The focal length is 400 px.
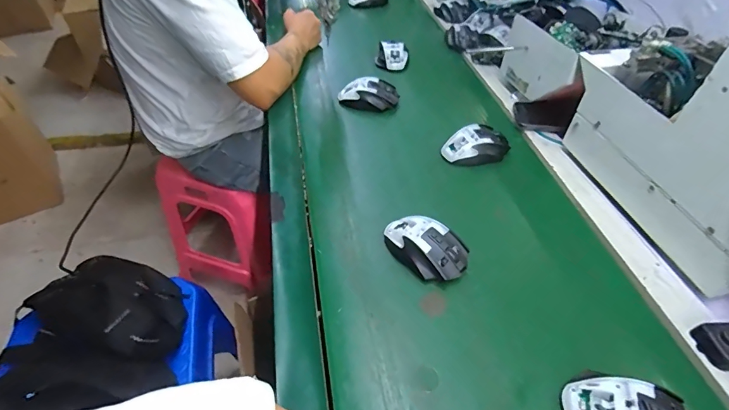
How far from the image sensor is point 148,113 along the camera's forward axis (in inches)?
35.25

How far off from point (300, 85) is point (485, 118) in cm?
39.2

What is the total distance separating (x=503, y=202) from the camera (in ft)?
2.15

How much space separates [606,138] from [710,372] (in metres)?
0.34

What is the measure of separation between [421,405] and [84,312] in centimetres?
54.4

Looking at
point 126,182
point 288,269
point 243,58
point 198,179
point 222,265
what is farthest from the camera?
point 126,182

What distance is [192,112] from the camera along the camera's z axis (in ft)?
2.91

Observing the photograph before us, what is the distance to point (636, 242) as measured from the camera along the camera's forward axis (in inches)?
22.77

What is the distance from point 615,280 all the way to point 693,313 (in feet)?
0.58

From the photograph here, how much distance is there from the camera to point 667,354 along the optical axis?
0.58 m

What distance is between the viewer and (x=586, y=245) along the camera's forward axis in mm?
694

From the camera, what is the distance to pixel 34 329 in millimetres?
645

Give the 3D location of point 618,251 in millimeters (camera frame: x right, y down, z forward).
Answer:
(351, 64, 557)

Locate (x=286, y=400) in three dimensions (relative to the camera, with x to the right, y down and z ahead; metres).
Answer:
(-0.077, 0.192, 0.396)

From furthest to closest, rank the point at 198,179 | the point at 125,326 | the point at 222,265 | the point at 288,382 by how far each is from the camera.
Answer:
the point at 222,265
the point at 198,179
the point at 125,326
the point at 288,382

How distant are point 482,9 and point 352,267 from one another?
0.87 meters

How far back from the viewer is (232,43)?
685mm

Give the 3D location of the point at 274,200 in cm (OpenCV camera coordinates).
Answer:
(-13.3, -0.6, 59.7)

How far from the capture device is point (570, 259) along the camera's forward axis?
703 millimetres

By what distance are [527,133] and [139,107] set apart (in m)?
0.81

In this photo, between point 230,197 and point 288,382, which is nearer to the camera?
point 288,382

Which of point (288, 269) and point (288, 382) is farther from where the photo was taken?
point (288, 269)
